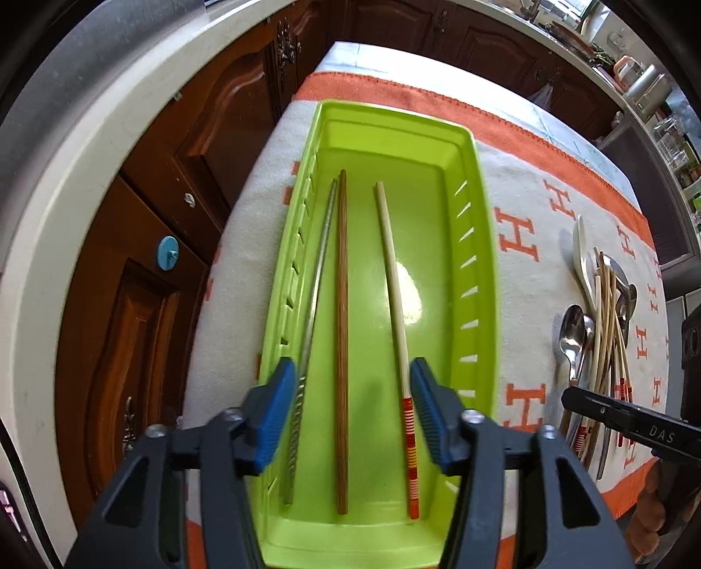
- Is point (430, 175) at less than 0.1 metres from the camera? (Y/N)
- N
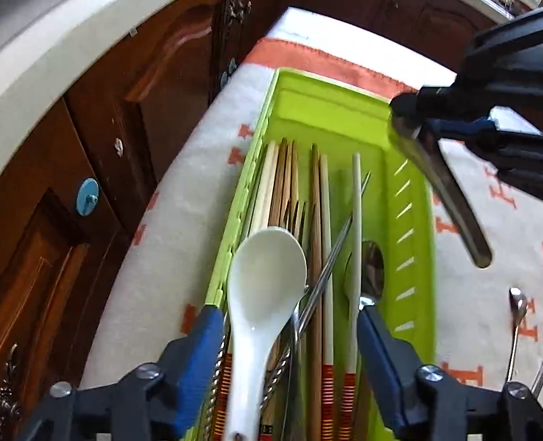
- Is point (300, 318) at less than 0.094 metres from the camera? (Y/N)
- N
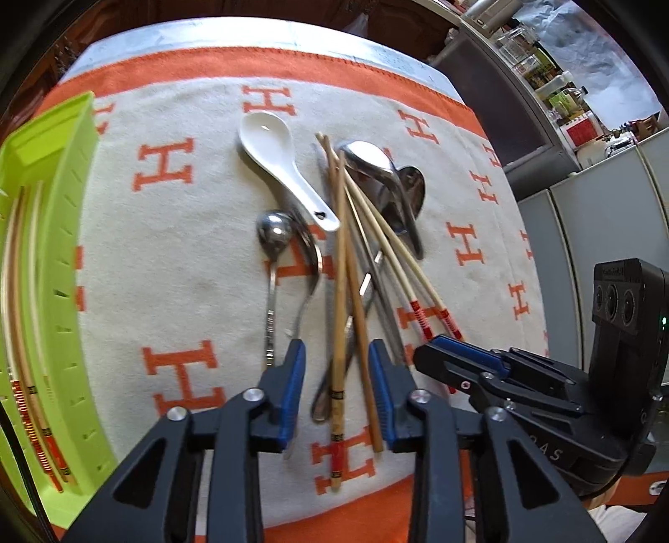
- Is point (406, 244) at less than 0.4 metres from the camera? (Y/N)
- Y
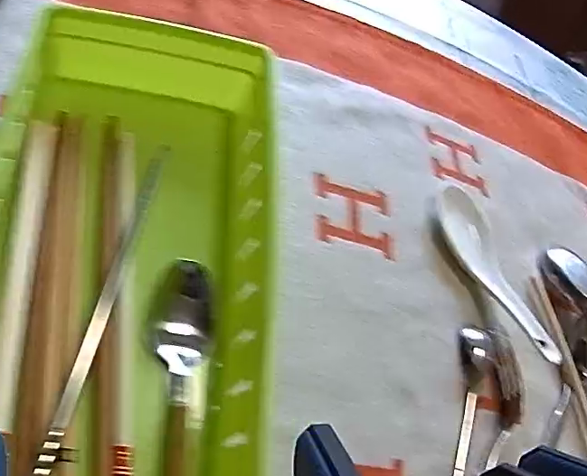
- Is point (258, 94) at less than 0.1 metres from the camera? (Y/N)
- N
